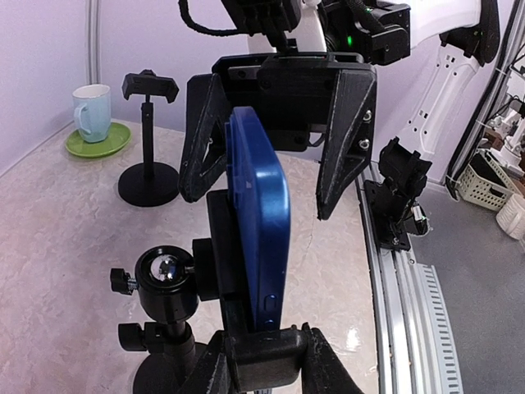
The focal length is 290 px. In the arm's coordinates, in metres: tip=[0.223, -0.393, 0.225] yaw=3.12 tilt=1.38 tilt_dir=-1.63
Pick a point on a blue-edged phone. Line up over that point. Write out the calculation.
Blue-edged phone: at (257, 186)
Going straight down, the gripper lands at: (267, 341)
Error right in the picture ≈ -0.012 m
Error up in the picture ≈ 0.010 m
Picture right, in the arm's axes = (cos(yaw), sin(yaw)) = (cos(3.12), sin(3.12)) = (-1.000, 0.022)
Picture up, in the arm's axes = (-sin(yaw), cos(yaw)) = (-0.022, -1.000)
Move = error right × picture right + error up × picture up = -0.012 × (-1.000, 0.022) + 0.010 × (-0.022, -1.000) = (0.012, -0.010) m
Goal = tip + move = (0.223, -0.393) + (0.012, -0.010) = (0.235, -0.403) m
Distance to move = √(0.012² + (-0.010)²) = 0.016 m
Lined up already (within 0.02 m)? 0.016 < 0.02, so yes
